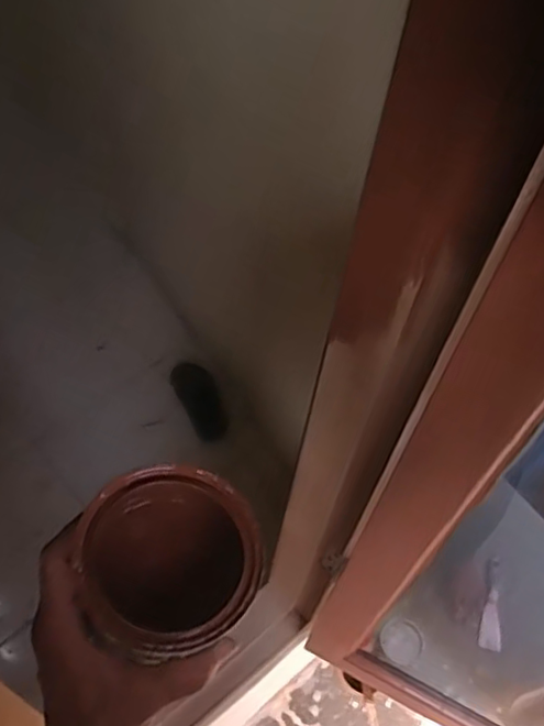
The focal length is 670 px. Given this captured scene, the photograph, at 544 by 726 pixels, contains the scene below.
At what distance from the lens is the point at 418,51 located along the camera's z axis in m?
0.393

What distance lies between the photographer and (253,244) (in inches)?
75.84

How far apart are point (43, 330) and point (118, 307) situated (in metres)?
0.242

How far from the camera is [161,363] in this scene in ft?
6.317

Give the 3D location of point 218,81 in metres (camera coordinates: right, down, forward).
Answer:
(-0.153, -0.791, 1.947)

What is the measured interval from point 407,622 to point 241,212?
1.178m

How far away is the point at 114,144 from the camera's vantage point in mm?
2144

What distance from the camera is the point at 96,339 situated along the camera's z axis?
1.985 metres

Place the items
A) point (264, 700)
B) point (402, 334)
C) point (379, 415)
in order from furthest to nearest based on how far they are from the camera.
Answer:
point (264, 700) → point (379, 415) → point (402, 334)

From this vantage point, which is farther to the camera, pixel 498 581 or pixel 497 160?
pixel 498 581

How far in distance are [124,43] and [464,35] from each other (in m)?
1.996

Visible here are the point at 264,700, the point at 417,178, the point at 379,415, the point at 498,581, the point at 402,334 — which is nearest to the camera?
the point at 417,178

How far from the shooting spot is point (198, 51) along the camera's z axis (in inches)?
77.33

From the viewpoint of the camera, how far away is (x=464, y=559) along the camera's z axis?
56.57 inches

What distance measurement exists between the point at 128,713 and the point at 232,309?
1574mm

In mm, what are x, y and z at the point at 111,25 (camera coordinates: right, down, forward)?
(-491, -1026, 2103)

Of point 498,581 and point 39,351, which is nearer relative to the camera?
point 498,581

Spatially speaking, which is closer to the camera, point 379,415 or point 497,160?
point 497,160

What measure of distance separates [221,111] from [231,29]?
21.0cm

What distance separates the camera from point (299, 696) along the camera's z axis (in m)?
1.294

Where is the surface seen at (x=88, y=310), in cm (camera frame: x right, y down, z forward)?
(-56.1, -15.8, 205.4)

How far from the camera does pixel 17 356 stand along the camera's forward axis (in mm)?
1874

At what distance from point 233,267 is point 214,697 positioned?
1228 millimetres
